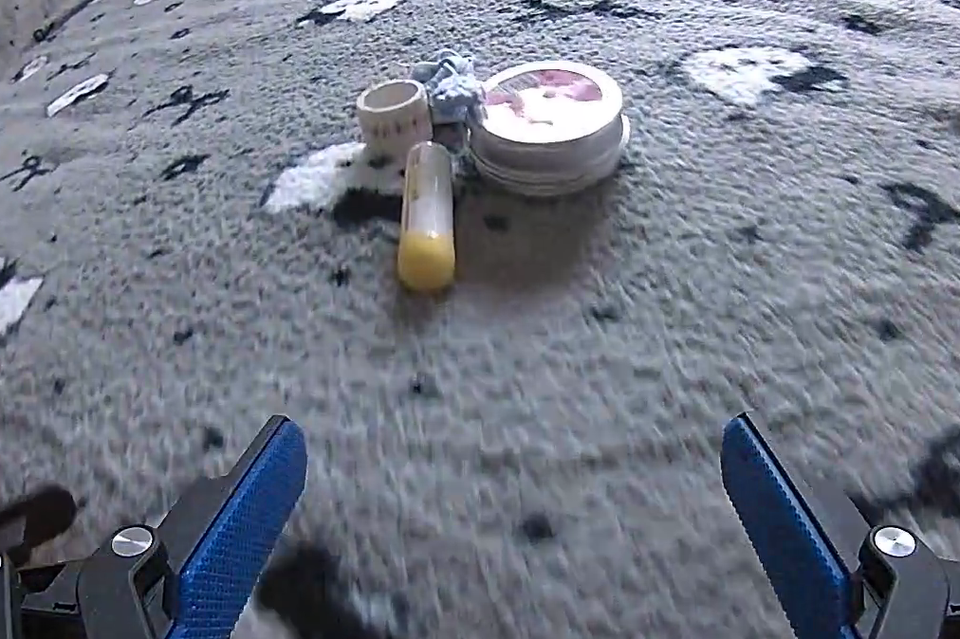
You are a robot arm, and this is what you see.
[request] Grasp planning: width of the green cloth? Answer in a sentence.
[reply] I don't see the green cloth anywhere in the frame.
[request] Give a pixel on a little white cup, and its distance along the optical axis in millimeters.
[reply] [394, 118], 252 millimetres
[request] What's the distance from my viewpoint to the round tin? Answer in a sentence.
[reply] The estimated depth of the round tin from the camera is 224 millimetres.
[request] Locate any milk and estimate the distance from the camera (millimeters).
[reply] I don't see any milk in this image.
